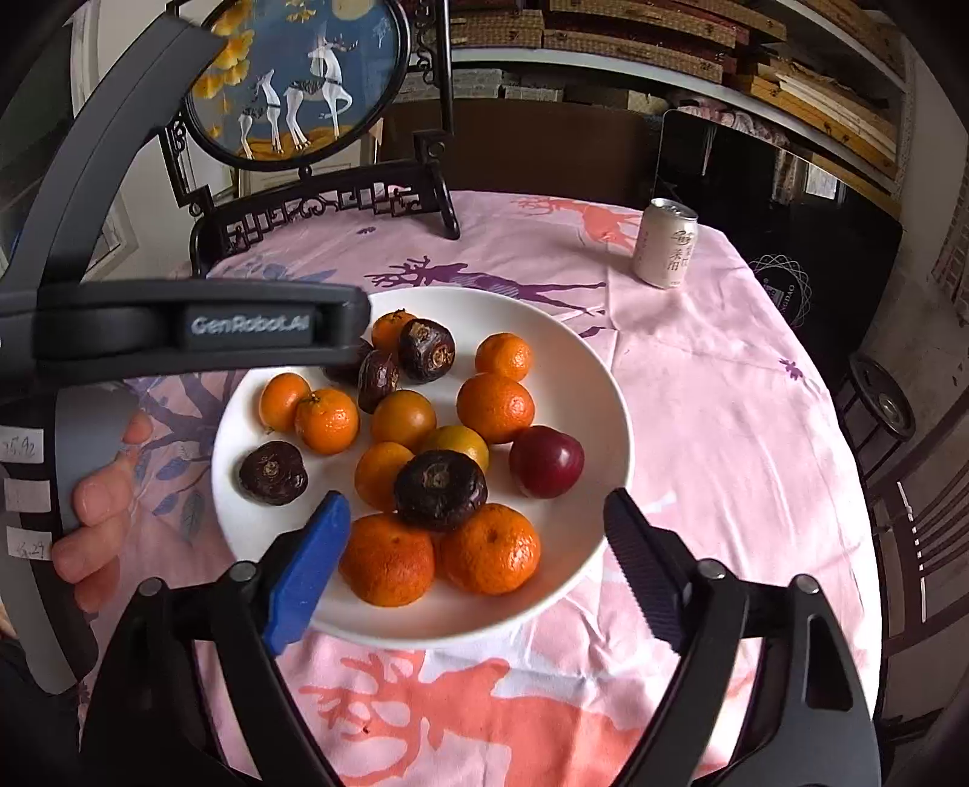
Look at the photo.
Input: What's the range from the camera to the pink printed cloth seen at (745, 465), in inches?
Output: 8.2 inches
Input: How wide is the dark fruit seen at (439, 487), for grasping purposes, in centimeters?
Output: 4.1 centimeters
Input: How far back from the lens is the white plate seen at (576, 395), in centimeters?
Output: 23.5 centimeters
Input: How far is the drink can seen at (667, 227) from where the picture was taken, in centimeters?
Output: 31.5 centimeters
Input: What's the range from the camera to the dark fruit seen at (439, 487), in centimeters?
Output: 15.6 centimeters
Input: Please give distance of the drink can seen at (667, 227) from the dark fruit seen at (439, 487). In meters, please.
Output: 0.334 meters
